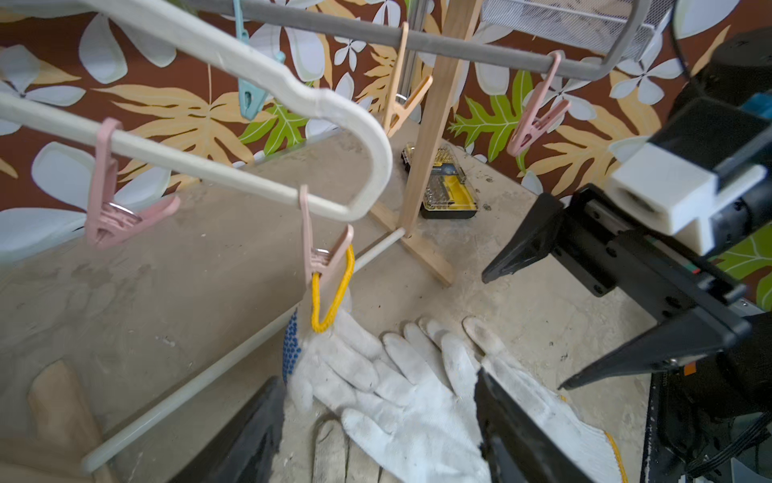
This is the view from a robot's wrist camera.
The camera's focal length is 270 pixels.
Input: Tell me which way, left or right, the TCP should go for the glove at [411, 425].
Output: Right.
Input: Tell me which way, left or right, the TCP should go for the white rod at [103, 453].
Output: Left.
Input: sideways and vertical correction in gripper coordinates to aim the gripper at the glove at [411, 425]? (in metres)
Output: It's 0.030 metres right and 0.203 metres down in the gripper's frame.
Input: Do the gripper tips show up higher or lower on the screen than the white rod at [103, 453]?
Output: The gripper tips are higher in the image.
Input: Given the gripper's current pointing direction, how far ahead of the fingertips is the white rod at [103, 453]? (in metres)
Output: 0.066 metres from the fingertips.
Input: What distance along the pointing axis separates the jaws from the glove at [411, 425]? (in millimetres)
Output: 106 millimetres forward.
